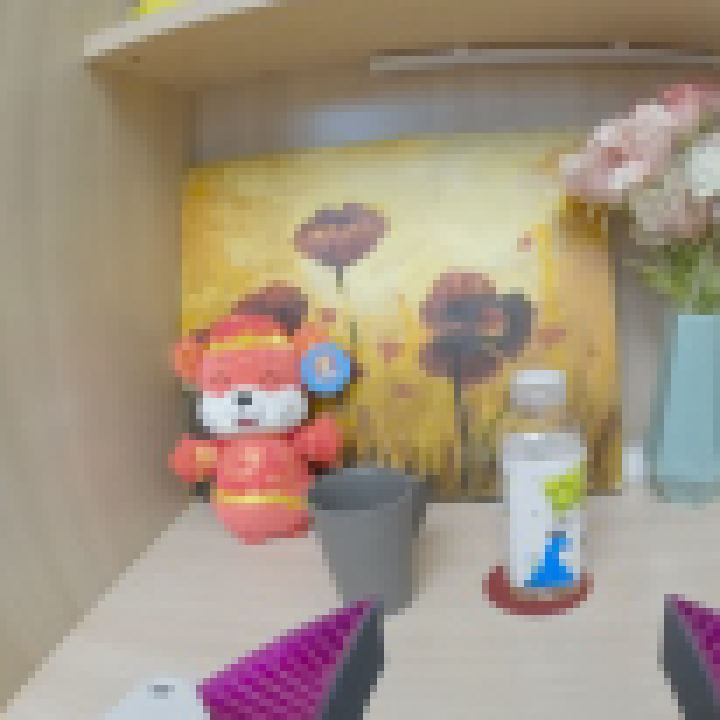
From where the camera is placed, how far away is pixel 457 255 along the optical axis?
638mm

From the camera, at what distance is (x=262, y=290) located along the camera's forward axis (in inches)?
27.42

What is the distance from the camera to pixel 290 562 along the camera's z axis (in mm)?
569

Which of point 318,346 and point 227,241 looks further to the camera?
point 227,241

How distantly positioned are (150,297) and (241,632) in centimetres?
38.0

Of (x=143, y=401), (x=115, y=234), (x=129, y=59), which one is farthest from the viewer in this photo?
(x=143, y=401)

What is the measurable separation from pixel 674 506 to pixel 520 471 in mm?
260

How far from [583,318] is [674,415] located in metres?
0.140

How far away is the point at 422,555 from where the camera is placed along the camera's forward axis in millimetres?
555

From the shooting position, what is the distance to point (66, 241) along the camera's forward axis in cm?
51.9

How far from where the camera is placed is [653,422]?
59.0cm

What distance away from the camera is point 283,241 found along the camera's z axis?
0.691 meters

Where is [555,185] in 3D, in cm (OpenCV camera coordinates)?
(20.2, -18.9, 61.0)

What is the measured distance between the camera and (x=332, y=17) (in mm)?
501

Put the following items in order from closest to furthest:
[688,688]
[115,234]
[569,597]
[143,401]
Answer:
[688,688], [569,597], [115,234], [143,401]

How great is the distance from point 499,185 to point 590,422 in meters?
0.273

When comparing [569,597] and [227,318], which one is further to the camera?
[227,318]

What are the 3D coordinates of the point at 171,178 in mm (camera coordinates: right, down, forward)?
(-240, -216, 701)

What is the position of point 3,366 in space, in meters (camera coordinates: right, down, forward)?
(-0.301, 0.004, 0.439)

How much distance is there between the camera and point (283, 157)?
0.695 m

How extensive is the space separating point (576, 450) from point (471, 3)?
15.58 inches

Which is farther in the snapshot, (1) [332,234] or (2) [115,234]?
(1) [332,234]

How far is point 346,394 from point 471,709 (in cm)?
38.3
